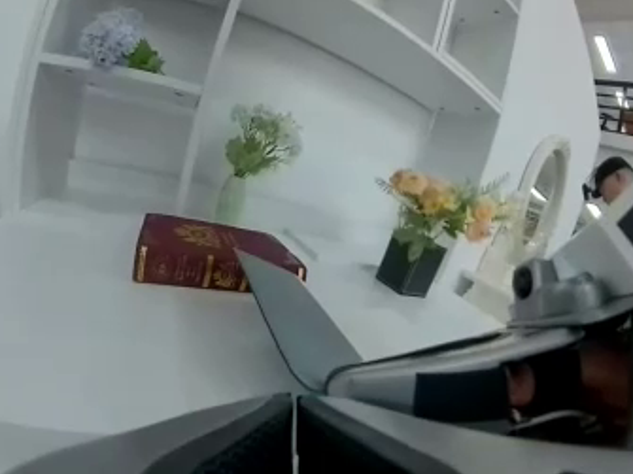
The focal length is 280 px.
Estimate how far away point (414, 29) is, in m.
0.539
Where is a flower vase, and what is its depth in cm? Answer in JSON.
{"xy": [405, 276], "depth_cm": 55.4}
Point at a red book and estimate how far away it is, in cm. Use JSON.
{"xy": [188, 253], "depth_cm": 32.2}
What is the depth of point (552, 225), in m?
1.369
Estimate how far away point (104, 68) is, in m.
0.322
